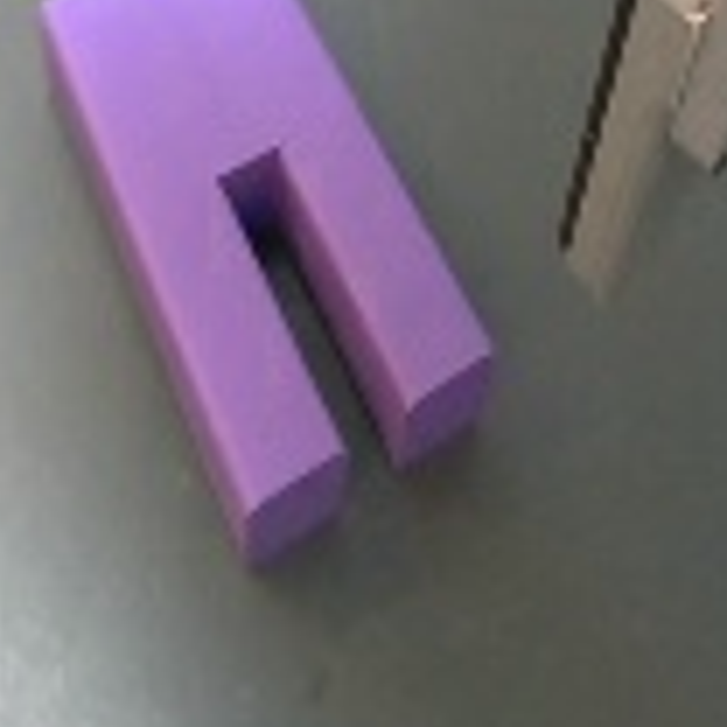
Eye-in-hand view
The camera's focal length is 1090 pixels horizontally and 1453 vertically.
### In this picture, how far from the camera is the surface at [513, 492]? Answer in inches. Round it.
That's 9 inches.

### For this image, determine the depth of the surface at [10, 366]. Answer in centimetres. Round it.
It's 22 centimetres away.

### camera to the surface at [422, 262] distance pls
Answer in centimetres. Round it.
Estimated at 21 centimetres.

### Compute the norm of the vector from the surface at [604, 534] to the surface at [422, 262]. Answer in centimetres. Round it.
They're about 5 centimetres apart.

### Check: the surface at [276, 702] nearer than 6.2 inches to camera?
no

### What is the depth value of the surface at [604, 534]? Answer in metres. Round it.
I'd estimate 0.22 metres.

